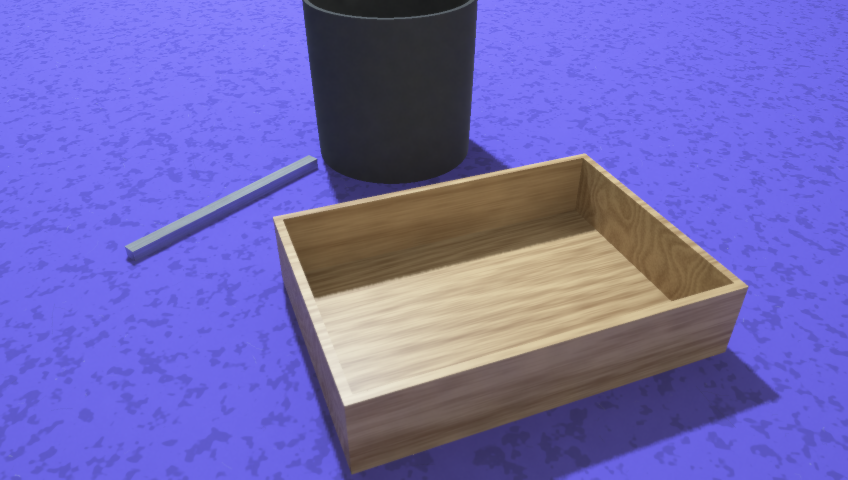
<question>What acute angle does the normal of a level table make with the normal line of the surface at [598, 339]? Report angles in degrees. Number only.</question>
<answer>90</answer>
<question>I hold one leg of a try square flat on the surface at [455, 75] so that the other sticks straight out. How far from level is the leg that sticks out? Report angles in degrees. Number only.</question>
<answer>1</answer>
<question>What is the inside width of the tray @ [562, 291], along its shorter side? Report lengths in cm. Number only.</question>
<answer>13</answer>
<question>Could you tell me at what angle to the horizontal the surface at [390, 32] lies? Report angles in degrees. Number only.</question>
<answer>90</answer>
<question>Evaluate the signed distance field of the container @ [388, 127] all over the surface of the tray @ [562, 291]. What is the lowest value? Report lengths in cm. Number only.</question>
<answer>7</answer>
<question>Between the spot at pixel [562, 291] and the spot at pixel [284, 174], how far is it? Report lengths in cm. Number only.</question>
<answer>22</answer>
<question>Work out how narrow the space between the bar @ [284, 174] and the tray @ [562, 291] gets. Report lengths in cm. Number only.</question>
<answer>8</answer>
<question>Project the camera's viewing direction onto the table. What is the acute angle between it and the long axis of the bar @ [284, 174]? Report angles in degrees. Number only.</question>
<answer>40</answer>
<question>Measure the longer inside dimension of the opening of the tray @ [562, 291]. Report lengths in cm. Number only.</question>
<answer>19</answer>
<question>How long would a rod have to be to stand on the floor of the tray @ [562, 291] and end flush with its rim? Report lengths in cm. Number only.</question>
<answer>4</answer>
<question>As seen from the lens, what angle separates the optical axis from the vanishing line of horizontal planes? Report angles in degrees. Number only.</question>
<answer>36</answer>
